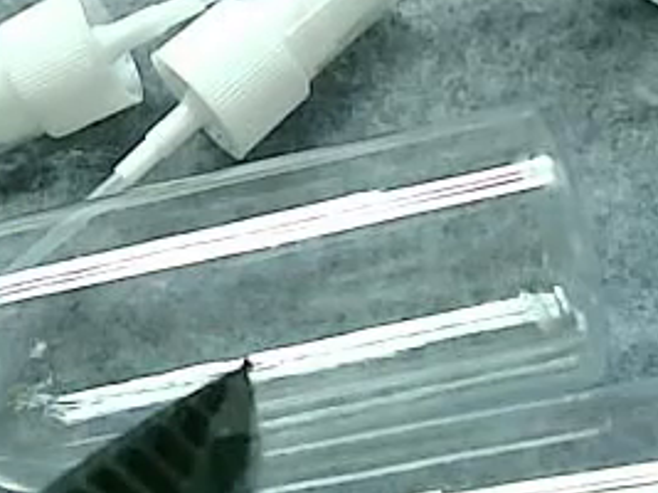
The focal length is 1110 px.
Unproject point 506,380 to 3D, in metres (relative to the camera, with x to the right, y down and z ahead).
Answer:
(0.028, 0.021, 0.175)

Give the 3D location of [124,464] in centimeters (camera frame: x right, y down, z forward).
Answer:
(-2.1, 2.2, 11.3)

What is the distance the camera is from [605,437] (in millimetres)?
171

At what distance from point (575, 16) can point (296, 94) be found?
5.1 centimetres

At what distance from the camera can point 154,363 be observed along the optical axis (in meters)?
0.183

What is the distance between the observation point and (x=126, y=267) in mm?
187

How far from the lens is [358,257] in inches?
7.28

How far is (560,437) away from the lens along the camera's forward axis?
0.171 meters

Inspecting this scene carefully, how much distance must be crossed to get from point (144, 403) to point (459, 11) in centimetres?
8.7

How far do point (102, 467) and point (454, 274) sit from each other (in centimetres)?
8.4

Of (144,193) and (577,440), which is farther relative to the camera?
(144,193)

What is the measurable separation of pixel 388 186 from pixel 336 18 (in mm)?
29

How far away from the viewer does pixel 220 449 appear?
4.74 inches

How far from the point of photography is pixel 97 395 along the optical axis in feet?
0.597

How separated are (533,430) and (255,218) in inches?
2.24

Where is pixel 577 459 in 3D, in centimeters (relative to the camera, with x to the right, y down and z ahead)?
(3.7, 3.2, 17.0)

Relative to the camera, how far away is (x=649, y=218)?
0.595ft

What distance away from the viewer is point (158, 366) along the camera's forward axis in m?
0.182

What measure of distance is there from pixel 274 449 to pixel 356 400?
0.015 meters
